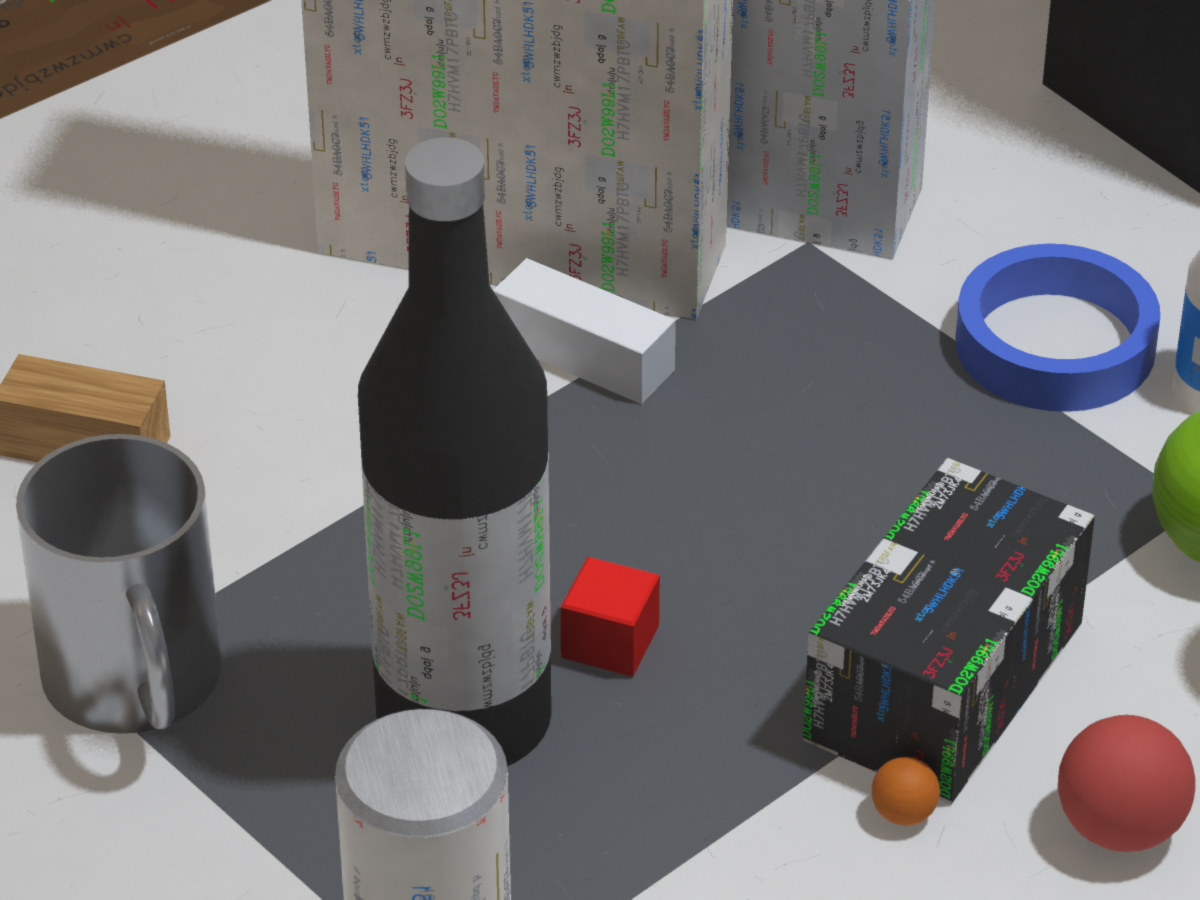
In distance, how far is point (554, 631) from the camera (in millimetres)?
1661

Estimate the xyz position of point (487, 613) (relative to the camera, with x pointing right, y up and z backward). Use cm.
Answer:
(-4.6, -6.7, -153.5)

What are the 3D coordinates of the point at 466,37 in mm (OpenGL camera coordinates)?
(-62, 192, -1742)

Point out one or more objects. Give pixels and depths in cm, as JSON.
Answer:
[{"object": "ball", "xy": [1126, 783], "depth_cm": 152.7}]

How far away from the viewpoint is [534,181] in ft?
5.866

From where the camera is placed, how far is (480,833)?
142.7 centimetres

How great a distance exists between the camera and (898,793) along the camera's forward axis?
5.110 ft

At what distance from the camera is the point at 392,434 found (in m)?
1.477

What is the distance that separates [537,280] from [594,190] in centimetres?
5.1

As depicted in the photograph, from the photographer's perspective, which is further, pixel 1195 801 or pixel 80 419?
pixel 80 419

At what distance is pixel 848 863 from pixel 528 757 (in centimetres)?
14.7

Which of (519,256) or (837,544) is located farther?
(519,256)

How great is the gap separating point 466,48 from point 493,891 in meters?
0.461

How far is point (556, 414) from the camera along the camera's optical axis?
69.61 inches

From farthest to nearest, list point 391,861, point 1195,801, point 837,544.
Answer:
point 837,544
point 1195,801
point 391,861

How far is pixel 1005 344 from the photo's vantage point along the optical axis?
5.802 feet

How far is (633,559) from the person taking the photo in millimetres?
1695

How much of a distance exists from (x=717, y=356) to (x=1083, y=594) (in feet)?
0.794
